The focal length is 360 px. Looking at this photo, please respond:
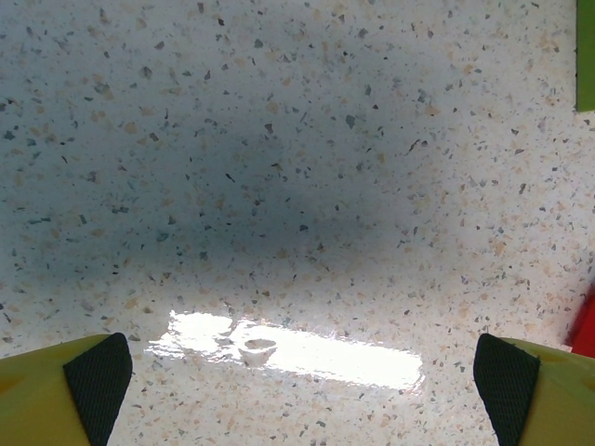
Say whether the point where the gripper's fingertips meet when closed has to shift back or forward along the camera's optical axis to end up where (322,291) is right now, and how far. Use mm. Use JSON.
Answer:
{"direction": "forward", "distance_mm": 38}

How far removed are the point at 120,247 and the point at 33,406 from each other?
0.06 meters

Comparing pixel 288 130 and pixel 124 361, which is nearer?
pixel 124 361

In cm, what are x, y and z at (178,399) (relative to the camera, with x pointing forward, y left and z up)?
(12.8, 4.3, -6.3)

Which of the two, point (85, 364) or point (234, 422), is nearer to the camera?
point (85, 364)

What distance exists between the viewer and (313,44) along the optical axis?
4.62 inches

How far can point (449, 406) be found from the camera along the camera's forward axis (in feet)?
0.48

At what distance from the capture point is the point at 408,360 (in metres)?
0.14

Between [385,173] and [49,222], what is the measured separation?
0.11m

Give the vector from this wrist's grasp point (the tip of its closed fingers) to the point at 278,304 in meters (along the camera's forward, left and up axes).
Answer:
(0.036, 0.008, 0.005)

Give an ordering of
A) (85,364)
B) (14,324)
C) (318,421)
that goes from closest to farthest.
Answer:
1. (85,364)
2. (14,324)
3. (318,421)

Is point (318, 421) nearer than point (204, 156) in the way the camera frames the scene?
No

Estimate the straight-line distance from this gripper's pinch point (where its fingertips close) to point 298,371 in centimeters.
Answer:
4.6

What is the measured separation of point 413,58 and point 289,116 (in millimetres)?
47

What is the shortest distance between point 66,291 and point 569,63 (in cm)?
19.4

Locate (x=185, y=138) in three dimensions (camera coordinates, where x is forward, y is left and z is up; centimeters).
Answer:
(11.6, 3.6, 2.7)

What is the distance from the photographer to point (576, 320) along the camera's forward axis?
5.96 inches

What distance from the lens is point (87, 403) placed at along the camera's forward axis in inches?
3.03

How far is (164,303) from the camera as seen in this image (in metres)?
0.12

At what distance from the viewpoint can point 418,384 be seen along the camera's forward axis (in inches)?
5.65

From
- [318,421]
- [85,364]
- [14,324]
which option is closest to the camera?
[85,364]

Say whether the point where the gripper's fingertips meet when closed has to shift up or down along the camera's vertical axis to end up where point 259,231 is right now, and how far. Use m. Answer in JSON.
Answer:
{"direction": "up", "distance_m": 0.031}

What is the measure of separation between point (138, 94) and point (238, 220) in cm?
5.0

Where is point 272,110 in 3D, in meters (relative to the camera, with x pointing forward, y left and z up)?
(0.118, 0.008, 0.037)

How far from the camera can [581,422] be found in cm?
6.0

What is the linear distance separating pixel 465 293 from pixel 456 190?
4.1 centimetres

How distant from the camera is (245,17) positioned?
11.3cm
